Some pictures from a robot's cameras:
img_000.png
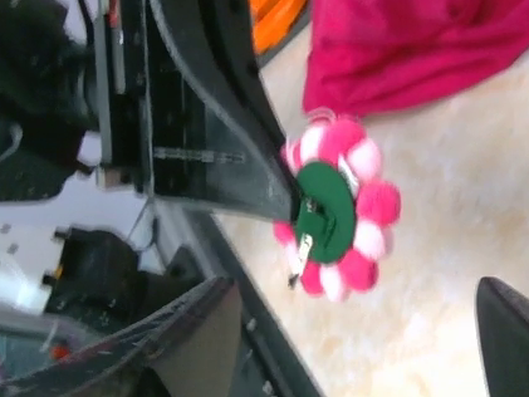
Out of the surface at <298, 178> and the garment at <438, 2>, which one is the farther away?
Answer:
the garment at <438, 2>
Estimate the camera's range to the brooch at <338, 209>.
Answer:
7.9in
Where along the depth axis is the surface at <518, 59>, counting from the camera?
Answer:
13.3in
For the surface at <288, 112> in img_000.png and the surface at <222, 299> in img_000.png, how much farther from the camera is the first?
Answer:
18.1in
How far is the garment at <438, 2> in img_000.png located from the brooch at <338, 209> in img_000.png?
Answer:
8.1in
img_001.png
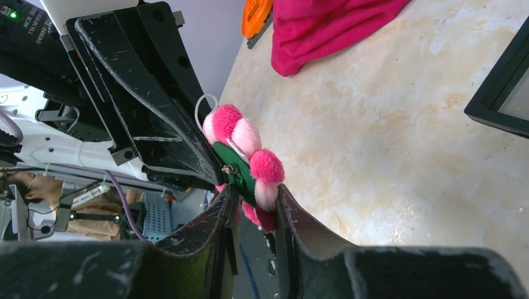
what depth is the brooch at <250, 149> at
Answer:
4.7in
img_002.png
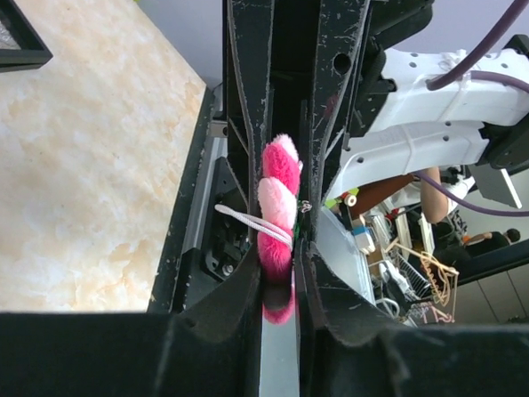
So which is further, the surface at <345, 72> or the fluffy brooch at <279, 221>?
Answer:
the surface at <345, 72>
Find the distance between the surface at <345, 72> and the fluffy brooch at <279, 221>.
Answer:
3.1in
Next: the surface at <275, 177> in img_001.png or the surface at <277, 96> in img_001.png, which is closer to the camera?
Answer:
the surface at <275, 177> in img_001.png
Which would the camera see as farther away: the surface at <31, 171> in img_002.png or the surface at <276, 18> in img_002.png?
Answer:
the surface at <31, 171> in img_002.png
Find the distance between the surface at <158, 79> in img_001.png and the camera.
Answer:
6.9in
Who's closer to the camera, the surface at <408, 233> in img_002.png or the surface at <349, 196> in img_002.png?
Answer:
the surface at <349, 196> in img_002.png
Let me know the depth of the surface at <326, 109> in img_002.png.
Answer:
6.3in
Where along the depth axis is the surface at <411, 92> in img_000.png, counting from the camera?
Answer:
15.6in
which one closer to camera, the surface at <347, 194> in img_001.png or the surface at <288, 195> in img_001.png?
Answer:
the surface at <288, 195> in img_001.png
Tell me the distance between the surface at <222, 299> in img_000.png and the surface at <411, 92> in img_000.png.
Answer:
12.2in
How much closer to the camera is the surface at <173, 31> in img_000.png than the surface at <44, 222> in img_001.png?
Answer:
22.5in
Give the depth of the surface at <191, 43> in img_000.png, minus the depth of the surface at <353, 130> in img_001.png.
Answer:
-1.5in
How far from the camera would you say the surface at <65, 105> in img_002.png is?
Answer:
14.7in
